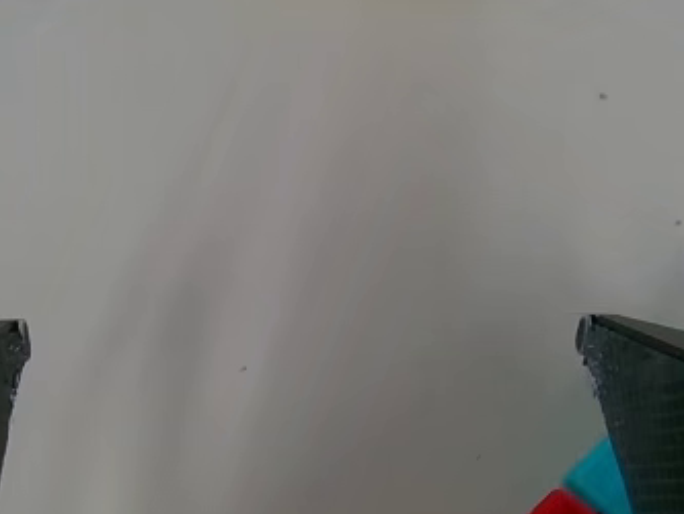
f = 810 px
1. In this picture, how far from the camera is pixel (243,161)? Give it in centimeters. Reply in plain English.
The estimated depth of pixel (243,161) from the camera is 28.4 cm.
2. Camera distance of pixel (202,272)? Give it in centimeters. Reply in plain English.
The camera sees pixel (202,272) at a depth of 25.0 cm.
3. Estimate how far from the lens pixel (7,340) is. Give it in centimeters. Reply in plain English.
The distance between the lens and pixel (7,340) is 9.3 cm.
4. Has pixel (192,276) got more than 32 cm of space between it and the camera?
no
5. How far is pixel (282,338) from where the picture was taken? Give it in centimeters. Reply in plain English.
In this image, the depth of pixel (282,338) is roughly 23.4 cm.
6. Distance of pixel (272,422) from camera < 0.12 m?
no
